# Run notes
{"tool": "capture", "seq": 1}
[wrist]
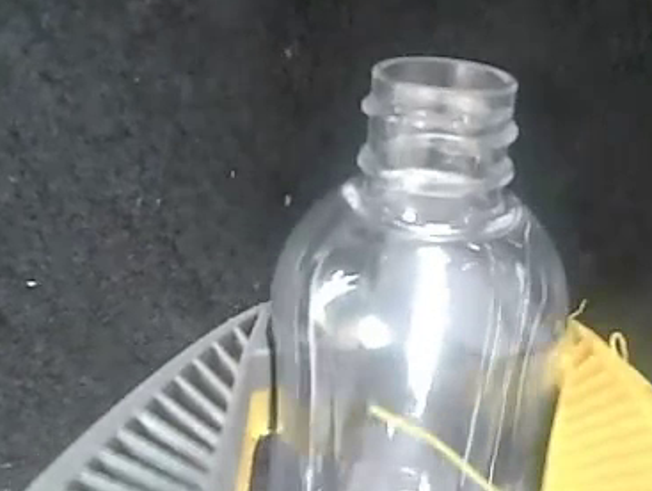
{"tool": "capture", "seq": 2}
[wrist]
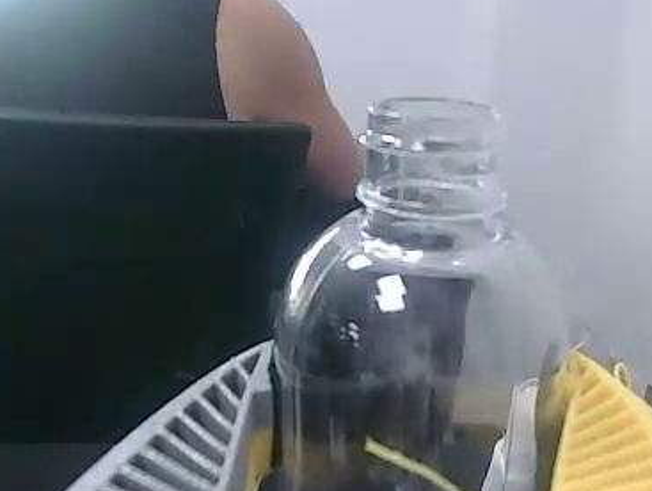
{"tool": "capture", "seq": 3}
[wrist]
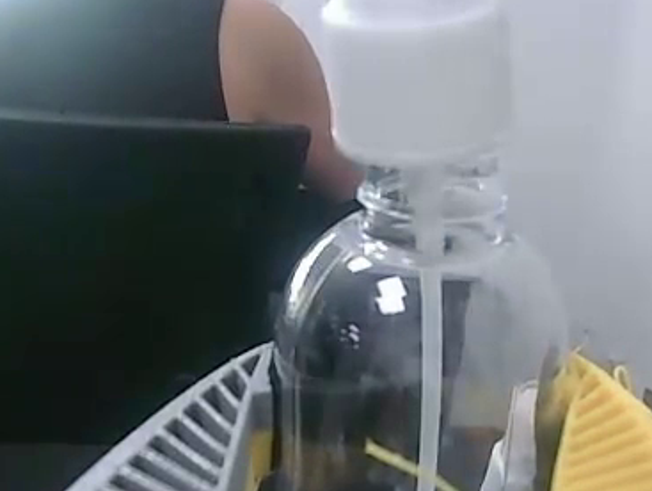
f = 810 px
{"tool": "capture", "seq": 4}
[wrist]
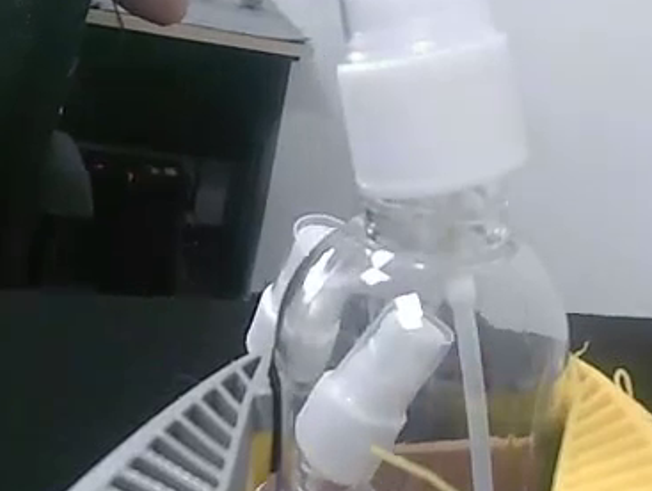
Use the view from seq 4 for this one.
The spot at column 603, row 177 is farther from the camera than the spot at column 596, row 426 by 97.3 cm.
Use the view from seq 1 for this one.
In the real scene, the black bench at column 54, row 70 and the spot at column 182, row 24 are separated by 2.2 cm, point to point.
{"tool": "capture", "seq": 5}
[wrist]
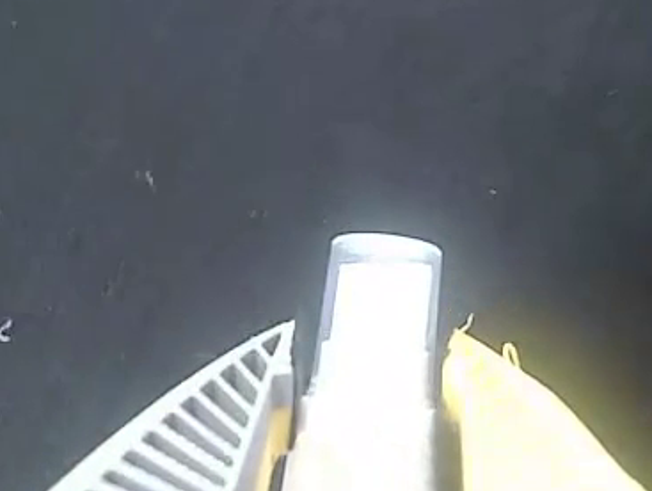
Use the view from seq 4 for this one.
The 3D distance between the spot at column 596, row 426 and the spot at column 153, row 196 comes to 157.5 cm.
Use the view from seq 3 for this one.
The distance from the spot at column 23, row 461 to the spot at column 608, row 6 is 152.4 cm.
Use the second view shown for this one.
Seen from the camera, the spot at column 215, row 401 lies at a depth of 11.6 cm.
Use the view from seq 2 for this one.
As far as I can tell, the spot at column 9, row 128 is 61.7 cm from the camera.
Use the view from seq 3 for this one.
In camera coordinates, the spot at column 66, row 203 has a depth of 65.2 cm.
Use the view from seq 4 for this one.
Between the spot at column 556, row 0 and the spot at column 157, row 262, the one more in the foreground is the spot at column 556, row 0.
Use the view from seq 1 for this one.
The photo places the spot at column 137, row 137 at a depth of 13.2 cm.
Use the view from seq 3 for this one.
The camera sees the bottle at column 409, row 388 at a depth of 10.7 cm.
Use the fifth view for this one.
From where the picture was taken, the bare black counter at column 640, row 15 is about 22.9 cm away.
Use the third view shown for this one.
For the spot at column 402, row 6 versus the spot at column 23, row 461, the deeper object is the spot at column 23, row 461.
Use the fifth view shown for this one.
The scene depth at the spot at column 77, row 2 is 27.4 cm.
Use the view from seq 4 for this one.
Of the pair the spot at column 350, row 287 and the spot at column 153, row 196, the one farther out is the spot at column 153, row 196.
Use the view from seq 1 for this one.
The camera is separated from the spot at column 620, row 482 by 9.3 cm.
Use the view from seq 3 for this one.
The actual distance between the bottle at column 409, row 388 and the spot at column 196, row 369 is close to 65.5 cm.
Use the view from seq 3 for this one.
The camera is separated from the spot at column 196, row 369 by 74.2 cm.
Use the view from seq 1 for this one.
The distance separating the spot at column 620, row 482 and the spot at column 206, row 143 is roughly 7.9 cm.
